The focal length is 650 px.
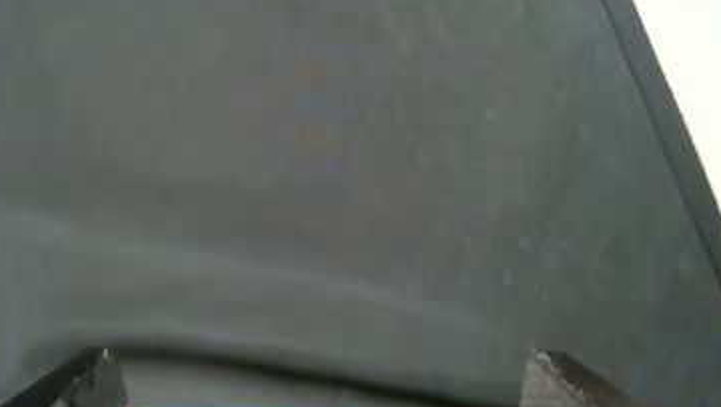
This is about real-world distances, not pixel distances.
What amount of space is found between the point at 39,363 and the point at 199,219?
181mm

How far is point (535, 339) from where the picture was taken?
0.823 ft

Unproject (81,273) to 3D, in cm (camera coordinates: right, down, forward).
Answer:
(-15.8, 3.9, 36.2)

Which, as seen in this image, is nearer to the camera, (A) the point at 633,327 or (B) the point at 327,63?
(A) the point at 633,327

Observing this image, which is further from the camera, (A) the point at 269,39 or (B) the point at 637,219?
(A) the point at 269,39

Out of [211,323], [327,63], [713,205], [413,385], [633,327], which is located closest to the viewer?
[713,205]

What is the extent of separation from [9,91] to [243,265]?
0.576 feet

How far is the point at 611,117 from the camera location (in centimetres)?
21.6

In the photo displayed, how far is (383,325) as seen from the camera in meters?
0.280

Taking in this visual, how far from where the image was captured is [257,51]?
0.269m

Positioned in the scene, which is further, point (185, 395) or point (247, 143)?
point (185, 395)

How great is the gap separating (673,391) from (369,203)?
0.412ft

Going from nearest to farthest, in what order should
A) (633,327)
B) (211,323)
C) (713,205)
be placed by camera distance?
(713,205) < (633,327) < (211,323)

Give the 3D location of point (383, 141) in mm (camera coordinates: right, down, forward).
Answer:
(9, -25, 255)

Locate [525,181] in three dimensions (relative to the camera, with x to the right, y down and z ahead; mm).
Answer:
(58, -8, 235)

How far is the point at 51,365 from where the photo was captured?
39.9cm

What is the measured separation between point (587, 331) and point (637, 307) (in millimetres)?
20

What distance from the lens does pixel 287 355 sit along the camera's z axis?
1.012 feet

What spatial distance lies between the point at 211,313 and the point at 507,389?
0.146m

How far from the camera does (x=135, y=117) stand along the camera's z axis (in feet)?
1.019

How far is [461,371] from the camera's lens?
0.883 feet

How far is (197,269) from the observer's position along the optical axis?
1.049 ft

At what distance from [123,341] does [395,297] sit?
175mm
